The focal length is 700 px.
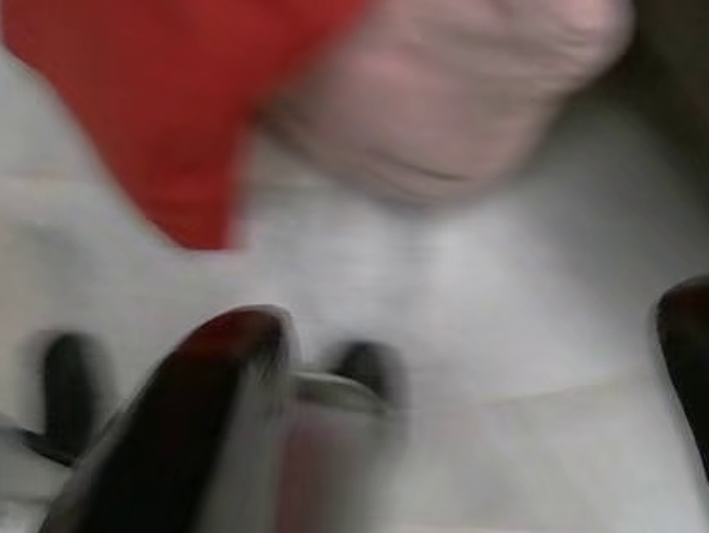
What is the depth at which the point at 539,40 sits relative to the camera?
1.091ft

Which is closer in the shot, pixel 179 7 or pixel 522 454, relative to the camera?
pixel 179 7

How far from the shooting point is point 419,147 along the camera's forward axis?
0.44 metres

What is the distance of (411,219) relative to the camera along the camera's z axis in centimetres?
60.0

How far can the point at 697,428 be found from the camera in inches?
3.46

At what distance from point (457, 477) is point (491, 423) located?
0.185ft

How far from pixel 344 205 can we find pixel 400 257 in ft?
0.22

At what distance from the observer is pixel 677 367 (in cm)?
9.3

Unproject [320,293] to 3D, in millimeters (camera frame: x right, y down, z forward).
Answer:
(-31, 24, 617)

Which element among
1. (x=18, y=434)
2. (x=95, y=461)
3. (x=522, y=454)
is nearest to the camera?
(x=95, y=461)

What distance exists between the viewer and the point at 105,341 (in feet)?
2.13

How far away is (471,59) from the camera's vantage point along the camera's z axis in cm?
35.6

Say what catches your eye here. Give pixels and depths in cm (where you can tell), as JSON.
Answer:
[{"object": "pink pillow", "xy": [454, 61], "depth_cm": 36.0}, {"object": "red pillow", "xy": [177, 30]}]

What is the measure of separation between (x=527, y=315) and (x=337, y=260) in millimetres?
172

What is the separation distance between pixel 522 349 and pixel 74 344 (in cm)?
39.4

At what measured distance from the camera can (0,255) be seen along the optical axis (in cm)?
70.6

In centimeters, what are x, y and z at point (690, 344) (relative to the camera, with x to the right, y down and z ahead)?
(4.3, 1.0, 8.7)

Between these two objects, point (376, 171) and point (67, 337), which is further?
point (67, 337)
